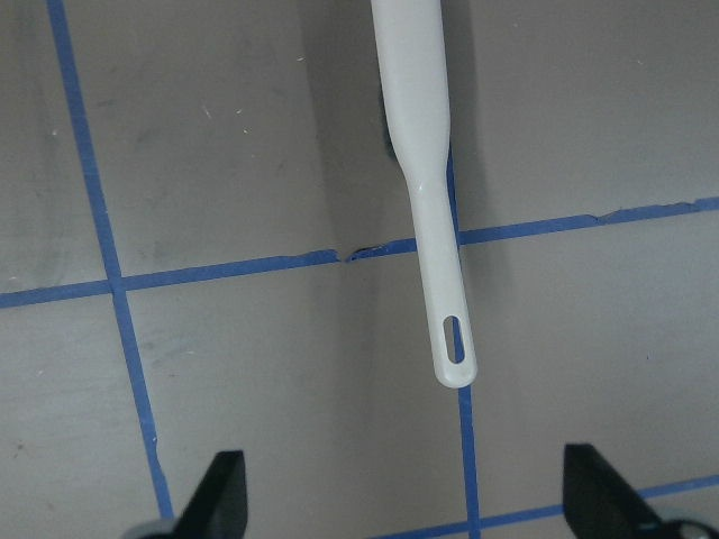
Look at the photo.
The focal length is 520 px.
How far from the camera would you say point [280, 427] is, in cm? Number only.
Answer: 39.5
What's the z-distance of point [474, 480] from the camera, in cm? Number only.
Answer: 42.1
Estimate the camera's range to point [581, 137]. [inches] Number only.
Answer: 14.5
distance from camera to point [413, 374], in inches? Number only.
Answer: 15.6
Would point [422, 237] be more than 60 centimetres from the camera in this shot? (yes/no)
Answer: no
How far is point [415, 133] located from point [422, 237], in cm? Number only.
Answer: 6.0
